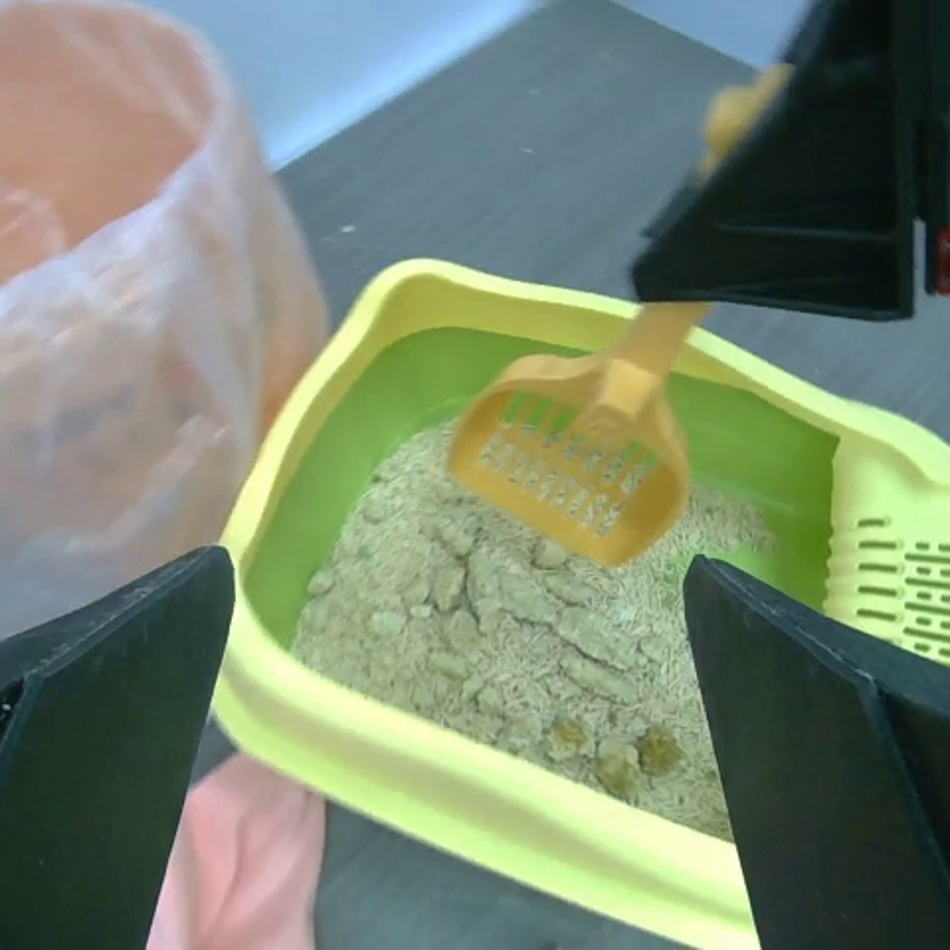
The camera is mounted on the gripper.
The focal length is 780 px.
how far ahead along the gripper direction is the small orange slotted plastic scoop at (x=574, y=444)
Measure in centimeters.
Around 12.0 cm to go.
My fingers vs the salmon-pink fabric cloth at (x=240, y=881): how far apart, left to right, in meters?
From here, 0.112 m left.
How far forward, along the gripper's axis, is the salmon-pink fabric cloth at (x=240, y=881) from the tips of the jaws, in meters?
Still 0.007 m.
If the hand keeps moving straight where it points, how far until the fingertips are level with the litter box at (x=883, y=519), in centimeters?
14.3 cm forward.
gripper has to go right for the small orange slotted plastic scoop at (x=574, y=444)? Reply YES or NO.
YES
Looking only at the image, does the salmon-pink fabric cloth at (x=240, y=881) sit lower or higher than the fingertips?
In the image, the salmon-pink fabric cloth at (x=240, y=881) appears lower than the fingertips.
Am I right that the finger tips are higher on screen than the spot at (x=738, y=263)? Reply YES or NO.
NO.
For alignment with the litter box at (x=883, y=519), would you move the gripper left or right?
Right, no doubt.
